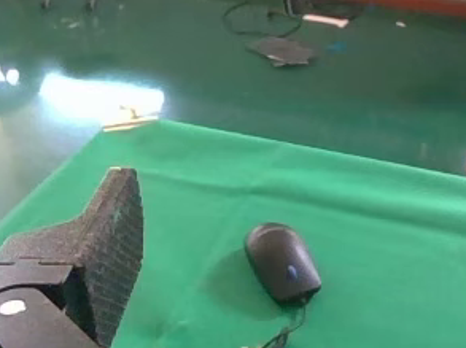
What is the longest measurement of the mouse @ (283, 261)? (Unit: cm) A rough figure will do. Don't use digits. Nine centimetres.
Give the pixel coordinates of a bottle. Not in the image.
